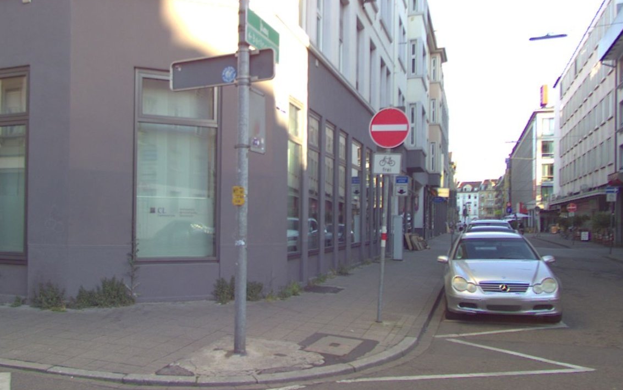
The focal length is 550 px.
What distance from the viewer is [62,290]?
8.11 m

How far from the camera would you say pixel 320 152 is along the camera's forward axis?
13.2 meters

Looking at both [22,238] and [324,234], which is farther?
[324,234]

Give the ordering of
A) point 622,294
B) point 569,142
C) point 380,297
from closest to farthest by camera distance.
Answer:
point 380,297, point 622,294, point 569,142

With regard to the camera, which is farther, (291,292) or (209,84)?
(291,292)

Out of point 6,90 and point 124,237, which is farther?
point 6,90

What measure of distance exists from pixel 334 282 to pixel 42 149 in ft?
23.9

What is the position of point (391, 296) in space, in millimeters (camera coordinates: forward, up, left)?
(11206, -1966, -1554)

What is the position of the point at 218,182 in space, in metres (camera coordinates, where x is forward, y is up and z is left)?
(9.45, 0.21, 1.64)

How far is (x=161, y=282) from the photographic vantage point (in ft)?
28.9

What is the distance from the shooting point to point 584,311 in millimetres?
10455

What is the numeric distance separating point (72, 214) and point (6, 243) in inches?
69.0

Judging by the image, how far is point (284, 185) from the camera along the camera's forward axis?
34.2 feet

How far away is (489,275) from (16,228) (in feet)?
25.5

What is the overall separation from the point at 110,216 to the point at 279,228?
3.11m

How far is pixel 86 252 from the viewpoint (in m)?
8.25

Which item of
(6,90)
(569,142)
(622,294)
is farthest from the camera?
(569,142)

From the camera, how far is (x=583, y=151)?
5196cm

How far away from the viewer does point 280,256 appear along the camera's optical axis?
10157mm

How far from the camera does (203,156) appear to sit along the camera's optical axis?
976 cm

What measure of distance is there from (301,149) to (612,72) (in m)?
36.6

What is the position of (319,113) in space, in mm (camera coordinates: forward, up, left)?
(13004, 1856, -155)

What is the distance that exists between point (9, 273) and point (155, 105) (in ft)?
12.1
